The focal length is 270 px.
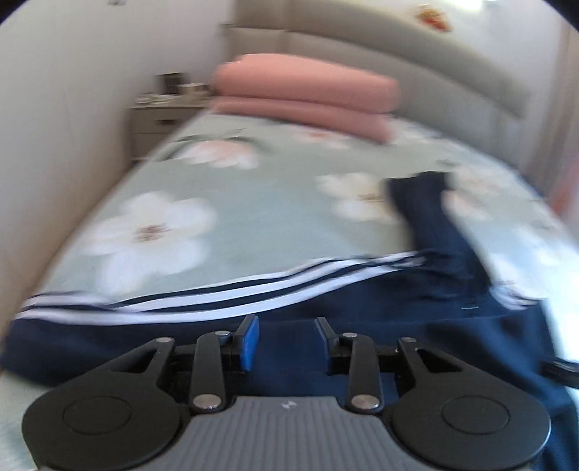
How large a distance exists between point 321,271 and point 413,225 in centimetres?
20.1

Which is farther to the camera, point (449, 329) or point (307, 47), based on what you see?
point (307, 47)

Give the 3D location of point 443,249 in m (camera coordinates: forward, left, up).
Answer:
(0.345, -0.229, 0.010)

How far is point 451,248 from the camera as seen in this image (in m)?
0.353

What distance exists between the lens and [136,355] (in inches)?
3.18

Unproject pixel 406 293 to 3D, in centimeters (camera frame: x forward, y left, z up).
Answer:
(29.8, -14.4, -4.3)

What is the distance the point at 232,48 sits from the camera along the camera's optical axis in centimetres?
105.0

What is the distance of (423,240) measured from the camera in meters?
0.358

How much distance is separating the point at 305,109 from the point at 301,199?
18.72 inches

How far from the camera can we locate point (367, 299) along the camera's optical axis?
28.7cm

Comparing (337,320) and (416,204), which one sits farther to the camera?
(416,204)

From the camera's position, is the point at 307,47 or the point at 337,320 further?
the point at 307,47

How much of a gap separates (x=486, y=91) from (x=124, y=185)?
1.766 metres

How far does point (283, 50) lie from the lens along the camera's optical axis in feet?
3.422

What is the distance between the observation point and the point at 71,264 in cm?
26.8

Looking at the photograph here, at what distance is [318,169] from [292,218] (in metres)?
0.198

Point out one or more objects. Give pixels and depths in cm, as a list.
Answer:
- headboard (416, 69): 101.8 cm
- folded pink blanket (308, 94): 73.0 cm
- navy hoodie (362, 326): 25.8 cm
- nightstand (159, 116): 113.2 cm
- bed (253, 203): 41.3 cm

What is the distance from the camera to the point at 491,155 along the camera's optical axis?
1.229m
